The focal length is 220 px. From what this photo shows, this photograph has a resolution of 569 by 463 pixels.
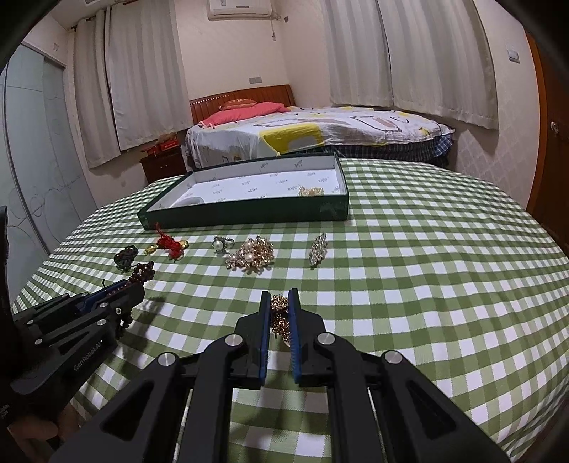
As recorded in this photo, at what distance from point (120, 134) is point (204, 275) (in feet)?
8.063

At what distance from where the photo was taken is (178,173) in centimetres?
202.7

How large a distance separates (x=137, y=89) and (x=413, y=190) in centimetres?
263.8

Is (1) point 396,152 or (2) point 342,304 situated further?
(1) point 396,152

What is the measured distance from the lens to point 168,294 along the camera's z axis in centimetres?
19.4

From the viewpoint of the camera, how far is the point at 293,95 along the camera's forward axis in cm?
244.1

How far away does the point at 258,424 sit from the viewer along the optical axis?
93mm

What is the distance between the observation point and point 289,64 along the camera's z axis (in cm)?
215.5

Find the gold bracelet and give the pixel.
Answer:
(279,315)

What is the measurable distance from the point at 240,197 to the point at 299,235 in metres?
0.154

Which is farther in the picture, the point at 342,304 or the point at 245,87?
the point at 245,87

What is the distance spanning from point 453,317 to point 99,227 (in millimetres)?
642

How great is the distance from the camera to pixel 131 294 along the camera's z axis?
0.144 meters

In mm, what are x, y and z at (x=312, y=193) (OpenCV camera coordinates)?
(48, -71, 297)

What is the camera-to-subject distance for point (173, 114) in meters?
1.902

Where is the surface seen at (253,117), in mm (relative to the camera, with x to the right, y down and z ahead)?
(-246, -1254, 1893)

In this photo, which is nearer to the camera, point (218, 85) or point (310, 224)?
point (310, 224)

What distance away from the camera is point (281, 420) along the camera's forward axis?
9.4 cm
